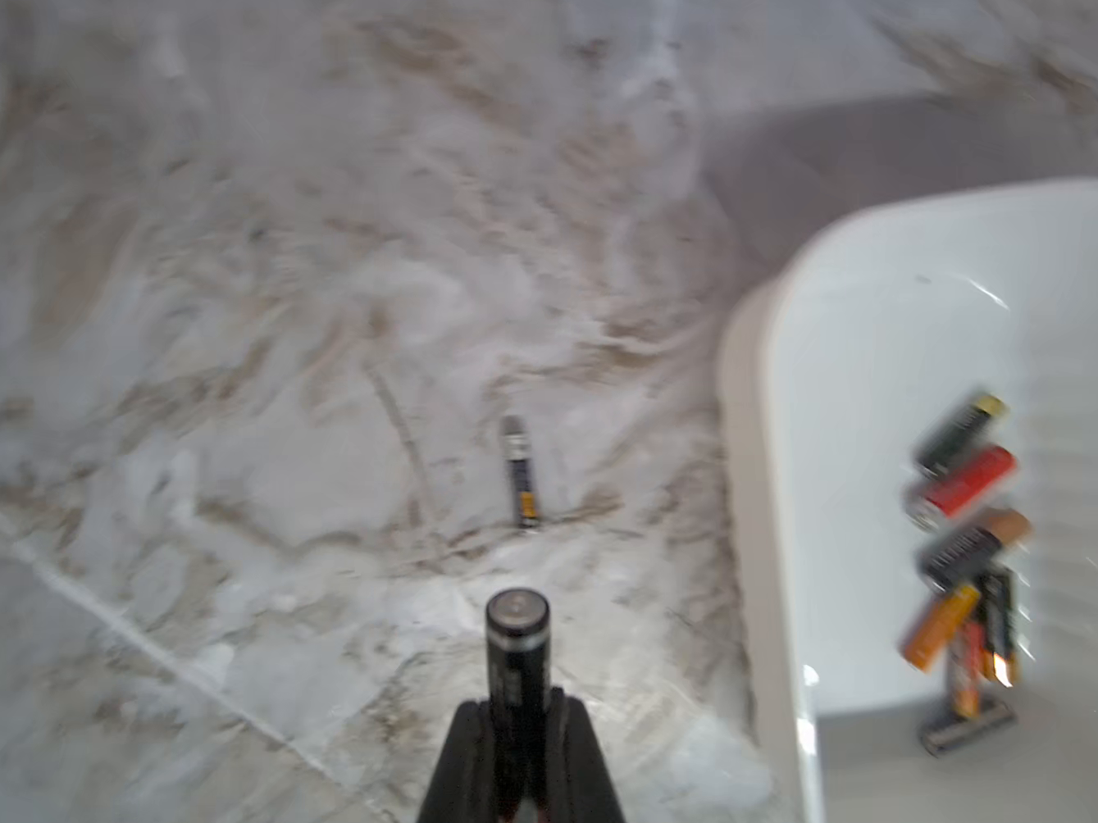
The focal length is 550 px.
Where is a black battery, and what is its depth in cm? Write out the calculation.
Location: (517, 609)
Edges: (517, 588), (523, 801)
Size in pixels = √((523 − 517)² + (801 − 588)²) = 213 px
Actual size ≈ 3.5 cm
Distance from the camera = focal length × actual size / size in pixels = 550 × 3.5 / 213 = 9.0 cm
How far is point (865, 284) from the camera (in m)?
0.242
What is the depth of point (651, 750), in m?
0.253
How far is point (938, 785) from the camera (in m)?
0.254
